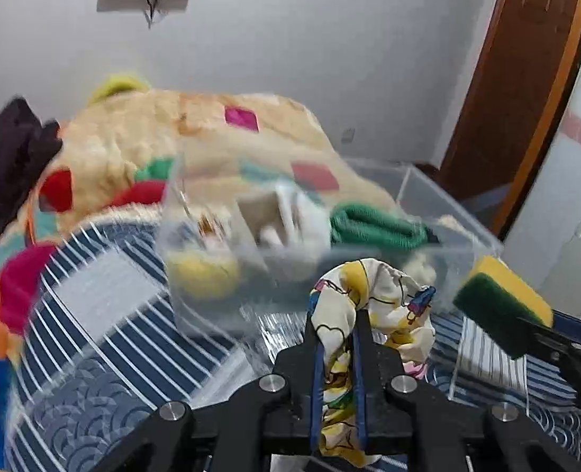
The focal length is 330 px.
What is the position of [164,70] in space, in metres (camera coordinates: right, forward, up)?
(-0.597, 1.266, 0.738)

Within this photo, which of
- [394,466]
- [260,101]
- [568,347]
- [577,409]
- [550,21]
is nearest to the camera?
[568,347]

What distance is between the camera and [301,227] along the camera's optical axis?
8.38 inches

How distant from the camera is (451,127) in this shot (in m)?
2.09

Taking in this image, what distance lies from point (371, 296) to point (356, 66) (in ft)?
5.92

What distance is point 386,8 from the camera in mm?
1427

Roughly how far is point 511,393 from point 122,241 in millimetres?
358

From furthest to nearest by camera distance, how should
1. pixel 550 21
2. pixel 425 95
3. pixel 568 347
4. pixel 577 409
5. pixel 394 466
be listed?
pixel 425 95
pixel 550 21
pixel 577 409
pixel 394 466
pixel 568 347

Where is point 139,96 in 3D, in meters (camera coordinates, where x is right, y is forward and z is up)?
(-0.384, 0.693, 0.340)

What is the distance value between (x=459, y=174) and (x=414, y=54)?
3.048 ft

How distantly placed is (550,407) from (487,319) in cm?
13.1

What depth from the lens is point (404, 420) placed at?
0.06m

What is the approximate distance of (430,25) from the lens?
5.168ft

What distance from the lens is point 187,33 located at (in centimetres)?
119.6

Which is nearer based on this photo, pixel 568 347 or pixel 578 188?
pixel 568 347

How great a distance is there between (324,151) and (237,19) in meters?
0.95

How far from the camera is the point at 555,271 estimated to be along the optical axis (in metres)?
0.67

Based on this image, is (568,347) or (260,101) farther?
(260,101)

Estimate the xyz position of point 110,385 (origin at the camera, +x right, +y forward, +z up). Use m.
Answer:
(-0.113, 0.162, -0.089)

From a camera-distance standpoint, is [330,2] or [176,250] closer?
[176,250]

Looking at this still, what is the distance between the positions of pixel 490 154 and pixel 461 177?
0.31 meters

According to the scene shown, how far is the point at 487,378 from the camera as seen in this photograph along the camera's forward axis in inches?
8.02

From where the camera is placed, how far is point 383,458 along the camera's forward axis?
0.502 ft
